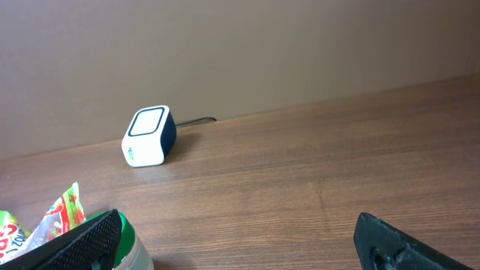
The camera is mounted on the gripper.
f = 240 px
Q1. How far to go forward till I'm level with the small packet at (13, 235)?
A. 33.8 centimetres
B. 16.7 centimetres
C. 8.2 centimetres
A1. B

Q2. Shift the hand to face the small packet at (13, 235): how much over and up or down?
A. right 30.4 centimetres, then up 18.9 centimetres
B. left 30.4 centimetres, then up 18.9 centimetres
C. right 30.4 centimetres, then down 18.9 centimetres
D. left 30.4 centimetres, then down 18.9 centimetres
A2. D

